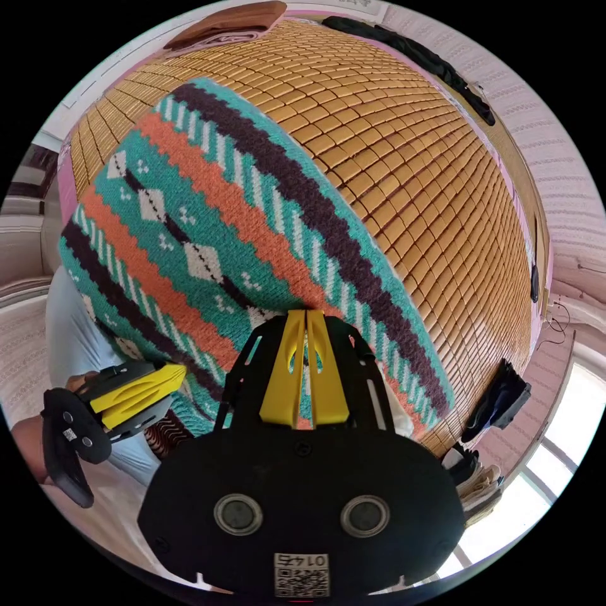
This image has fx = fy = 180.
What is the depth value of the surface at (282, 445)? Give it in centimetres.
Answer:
approx. 4.5 cm
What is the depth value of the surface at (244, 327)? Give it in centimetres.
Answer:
approx. 13.3 cm
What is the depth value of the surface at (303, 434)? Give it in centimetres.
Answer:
approx. 4.8 cm
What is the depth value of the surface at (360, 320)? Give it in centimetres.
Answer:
approx. 14.6 cm
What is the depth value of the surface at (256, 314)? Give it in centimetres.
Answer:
approx. 13.1 cm
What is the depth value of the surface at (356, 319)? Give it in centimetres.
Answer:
approx. 14.5 cm
